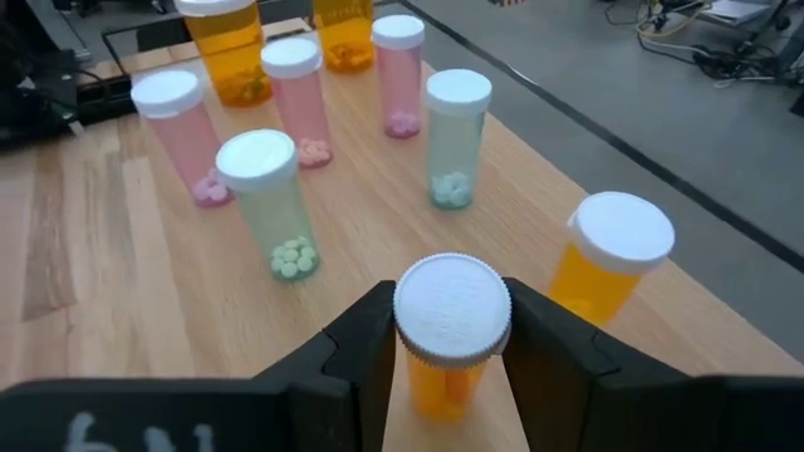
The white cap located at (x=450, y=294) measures 0.026 metres across.
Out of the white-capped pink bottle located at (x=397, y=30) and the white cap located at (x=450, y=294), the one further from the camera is the white-capped pink bottle.
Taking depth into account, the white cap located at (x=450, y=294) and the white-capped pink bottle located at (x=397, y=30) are 0.155 metres apart.
